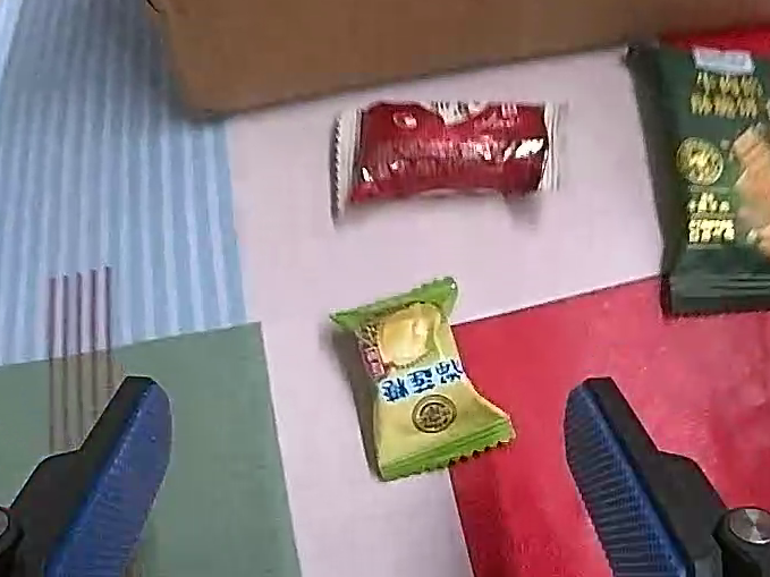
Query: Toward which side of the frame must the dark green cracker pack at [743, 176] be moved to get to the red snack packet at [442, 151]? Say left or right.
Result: left
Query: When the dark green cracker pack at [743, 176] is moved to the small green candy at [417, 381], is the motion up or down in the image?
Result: down
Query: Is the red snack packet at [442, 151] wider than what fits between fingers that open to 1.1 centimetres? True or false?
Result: True.
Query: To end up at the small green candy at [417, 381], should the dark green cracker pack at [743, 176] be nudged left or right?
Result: left
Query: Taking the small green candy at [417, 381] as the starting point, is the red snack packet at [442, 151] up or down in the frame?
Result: up
